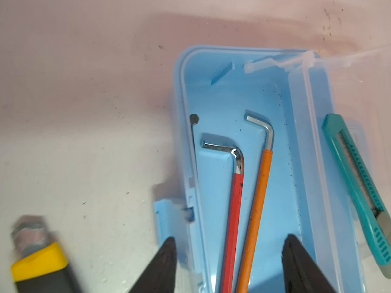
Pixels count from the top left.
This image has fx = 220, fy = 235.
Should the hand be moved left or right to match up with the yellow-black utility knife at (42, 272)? Left
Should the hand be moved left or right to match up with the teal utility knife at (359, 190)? Right
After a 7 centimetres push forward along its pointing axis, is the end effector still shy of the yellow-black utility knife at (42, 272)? No
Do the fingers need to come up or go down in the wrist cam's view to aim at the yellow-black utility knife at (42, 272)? Down
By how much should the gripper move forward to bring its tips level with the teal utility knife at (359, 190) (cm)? Roughly 9.5 centimetres
